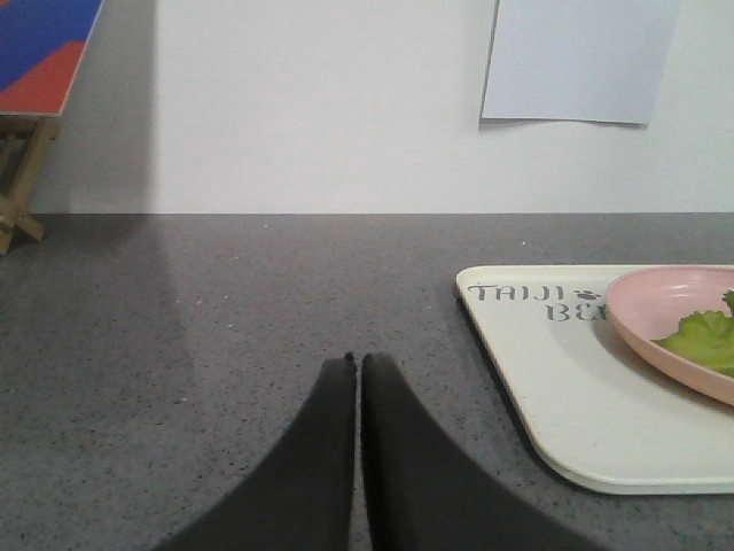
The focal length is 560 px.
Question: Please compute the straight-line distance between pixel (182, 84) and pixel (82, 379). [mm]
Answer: 407 millimetres.

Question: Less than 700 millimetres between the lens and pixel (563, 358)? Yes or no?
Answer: Yes.

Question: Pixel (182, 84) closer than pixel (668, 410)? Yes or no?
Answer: No.

